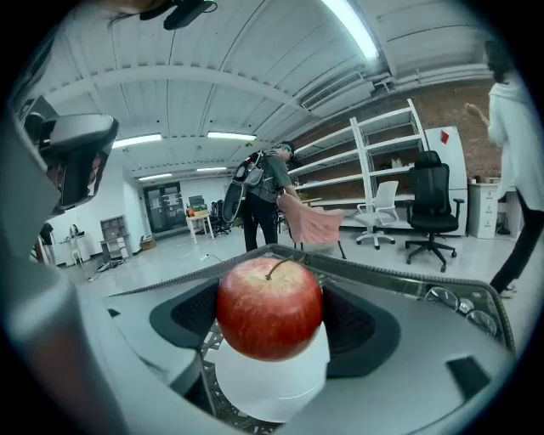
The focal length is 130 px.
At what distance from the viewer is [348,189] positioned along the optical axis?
2384 millimetres

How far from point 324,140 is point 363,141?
0.711 m

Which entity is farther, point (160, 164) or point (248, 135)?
point (160, 164)

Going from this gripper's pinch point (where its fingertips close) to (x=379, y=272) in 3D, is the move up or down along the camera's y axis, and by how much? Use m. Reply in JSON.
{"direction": "down", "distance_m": 0.058}

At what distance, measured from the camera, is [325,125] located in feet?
8.157

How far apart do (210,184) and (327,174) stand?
530.1 centimetres

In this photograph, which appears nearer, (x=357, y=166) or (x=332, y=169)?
(x=357, y=166)

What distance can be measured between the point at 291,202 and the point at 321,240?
528 millimetres

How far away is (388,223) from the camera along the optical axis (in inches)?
49.20

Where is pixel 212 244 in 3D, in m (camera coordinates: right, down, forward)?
(-1.478, 0.708, 2.943)

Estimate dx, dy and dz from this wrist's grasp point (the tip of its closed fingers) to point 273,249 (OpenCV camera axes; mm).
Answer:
(8, 67, 336)

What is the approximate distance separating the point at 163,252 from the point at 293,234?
3374 millimetres

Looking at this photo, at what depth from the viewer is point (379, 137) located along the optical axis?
5.628 feet

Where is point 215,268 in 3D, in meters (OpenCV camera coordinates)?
(-0.171, 0.156, 0.346)

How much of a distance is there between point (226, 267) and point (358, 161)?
2.833 m

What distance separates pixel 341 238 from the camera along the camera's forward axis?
1884 millimetres

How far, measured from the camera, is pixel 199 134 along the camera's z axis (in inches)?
100.76

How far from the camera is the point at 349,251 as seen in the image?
4.694 feet

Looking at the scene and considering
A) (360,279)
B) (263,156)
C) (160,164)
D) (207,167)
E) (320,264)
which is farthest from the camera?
(207,167)

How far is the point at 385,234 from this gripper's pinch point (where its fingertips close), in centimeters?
200.3

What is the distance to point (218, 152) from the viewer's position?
3823 millimetres

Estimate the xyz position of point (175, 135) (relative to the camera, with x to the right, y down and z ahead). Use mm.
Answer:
(-2248, -1855, 2237)

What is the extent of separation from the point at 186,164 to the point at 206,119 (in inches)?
102.58

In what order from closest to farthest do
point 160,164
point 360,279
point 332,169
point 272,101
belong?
point 360,279 < point 272,101 < point 332,169 < point 160,164

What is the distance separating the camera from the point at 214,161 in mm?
4538

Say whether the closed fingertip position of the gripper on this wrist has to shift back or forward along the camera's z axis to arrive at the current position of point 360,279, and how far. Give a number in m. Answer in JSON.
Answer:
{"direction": "forward", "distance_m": 0.108}

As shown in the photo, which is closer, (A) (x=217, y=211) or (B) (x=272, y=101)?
(B) (x=272, y=101)
